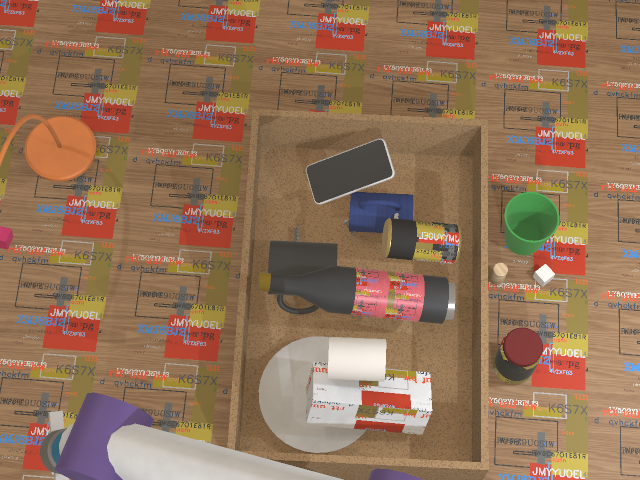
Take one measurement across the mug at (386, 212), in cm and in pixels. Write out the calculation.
True size ≈ 10.5 cm
Opposite edges: (350, 211), (412, 214)
Size in pixels = sqrt((412 - 350)^2 + (214 - 211)^2) = 62 px
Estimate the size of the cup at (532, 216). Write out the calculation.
True size ≈ 10.4 cm
Opposite edges: (532, 192), (532, 253)
Size in pixels = 253 - 192 = 61 px
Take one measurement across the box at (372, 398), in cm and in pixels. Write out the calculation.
True size ≈ 19.8 cm
Opposite edges: (306, 392), (431, 404)
Size in pixels = sqrt((431 - 306)^2 + (404 - 392)^2) = 126 px
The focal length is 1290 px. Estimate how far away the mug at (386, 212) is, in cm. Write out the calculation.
Depth = focal length * true size / size in pixels = 1290 * 10.5 / 62 = 218.5 cm
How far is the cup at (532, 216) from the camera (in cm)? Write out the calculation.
Depth = focal length * true size / size in pixels = 1290 * 10.4 / 61 = 219.9 cm
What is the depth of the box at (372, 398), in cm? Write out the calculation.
Depth = focal length * true size / size in pixels = 1290 * 19.8 / 126 = 202.7 cm
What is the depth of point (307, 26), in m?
2.398
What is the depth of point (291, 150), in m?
2.298
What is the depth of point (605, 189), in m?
2.279
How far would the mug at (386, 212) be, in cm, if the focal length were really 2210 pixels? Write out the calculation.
Depth = focal length * true size / size in pixels = 2210 * 10.5 / 62 = 374.3 cm
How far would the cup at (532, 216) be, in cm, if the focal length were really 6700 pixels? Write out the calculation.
Depth = focal length * true size / size in pixels = 6700 * 10.4 / 61 = 1142.3 cm
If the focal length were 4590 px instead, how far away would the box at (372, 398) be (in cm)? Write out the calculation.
Depth = focal length * true size / size in pixels = 4590 * 19.8 / 126 = 721.3 cm
